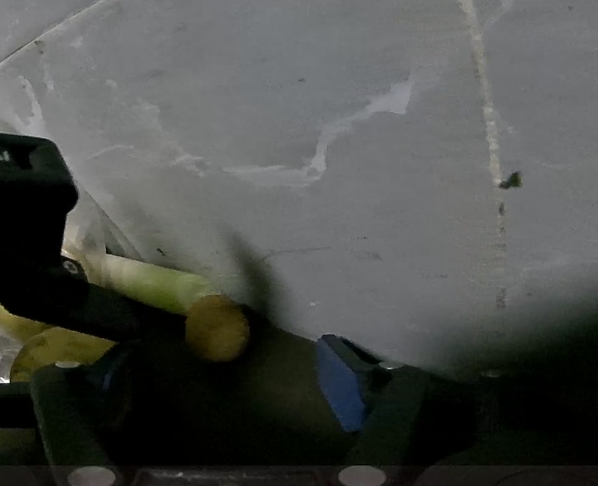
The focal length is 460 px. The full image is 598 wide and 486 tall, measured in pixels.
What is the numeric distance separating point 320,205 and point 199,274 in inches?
3.95

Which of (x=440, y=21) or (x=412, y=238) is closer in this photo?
(x=440, y=21)

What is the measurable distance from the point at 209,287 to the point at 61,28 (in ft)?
0.40

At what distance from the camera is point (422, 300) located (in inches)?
4.89

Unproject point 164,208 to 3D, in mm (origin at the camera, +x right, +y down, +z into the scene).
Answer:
(-53, -13, 175)

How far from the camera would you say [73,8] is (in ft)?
0.36

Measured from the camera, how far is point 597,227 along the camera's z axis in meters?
0.08

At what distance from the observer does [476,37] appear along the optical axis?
6.5 cm

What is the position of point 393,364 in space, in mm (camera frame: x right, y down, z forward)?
(35, 43, 159)

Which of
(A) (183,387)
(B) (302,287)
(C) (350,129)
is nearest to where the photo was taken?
(C) (350,129)

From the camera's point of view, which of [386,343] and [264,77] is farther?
[386,343]

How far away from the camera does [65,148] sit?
189mm

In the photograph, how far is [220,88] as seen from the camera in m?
0.11

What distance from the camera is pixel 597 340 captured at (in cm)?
9.5

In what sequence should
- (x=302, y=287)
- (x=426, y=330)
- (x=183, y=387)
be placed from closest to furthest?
(x=426, y=330), (x=302, y=287), (x=183, y=387)

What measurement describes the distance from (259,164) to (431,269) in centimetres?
5.3

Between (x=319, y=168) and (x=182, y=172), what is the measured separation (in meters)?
0.06

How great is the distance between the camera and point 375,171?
101 millimetres

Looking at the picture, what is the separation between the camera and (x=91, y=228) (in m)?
0.21

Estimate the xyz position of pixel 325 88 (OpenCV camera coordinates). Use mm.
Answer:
(6, -32, 91)

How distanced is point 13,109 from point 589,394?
26.4 centimetres

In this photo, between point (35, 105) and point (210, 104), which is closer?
point (210, 104)

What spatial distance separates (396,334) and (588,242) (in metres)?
0.08
